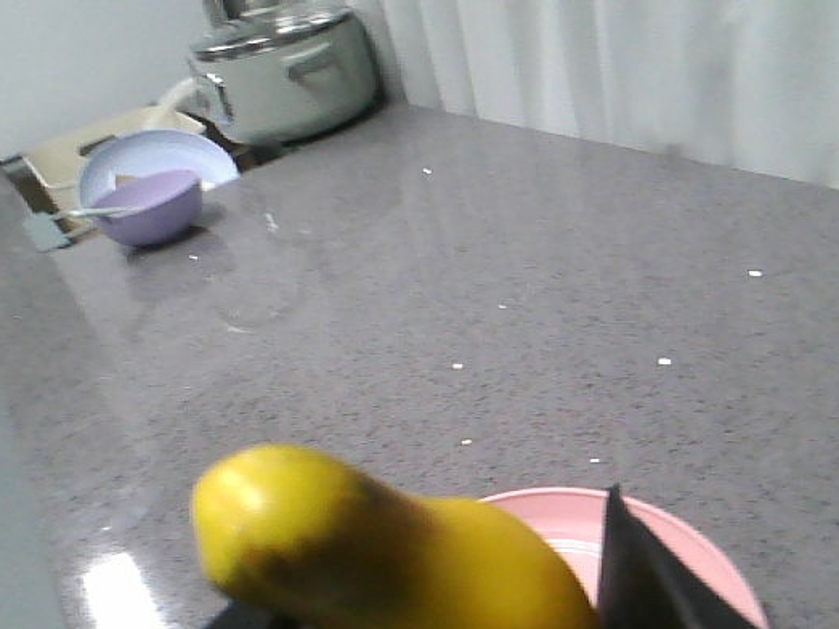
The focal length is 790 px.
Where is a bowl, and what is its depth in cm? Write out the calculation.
Location: (167, 217)
Edges: (96, 223), (200, 197)
Apparent span = sqrt((200 - 96)^2 + (223 - 197)^2) = 107 px
True span ≈ 11.5 cm
Depth = focal length * true span / apparent span = 790 * 11.5 / 107 = 84.9 cm
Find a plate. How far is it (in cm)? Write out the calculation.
Location: (154, 151)
Edges: (80, 173), (224, 152)
Apparent span = sqrt((224 - 80)^2 + (173 - 152)^2) = 146 px
True span ≈ 19.1 cm
Depth = focal length * true span / apparent span = 790 * 19.1 / 146 = 103.3 cm
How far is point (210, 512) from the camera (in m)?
0.076
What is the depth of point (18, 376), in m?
0.706
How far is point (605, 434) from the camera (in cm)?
46.9
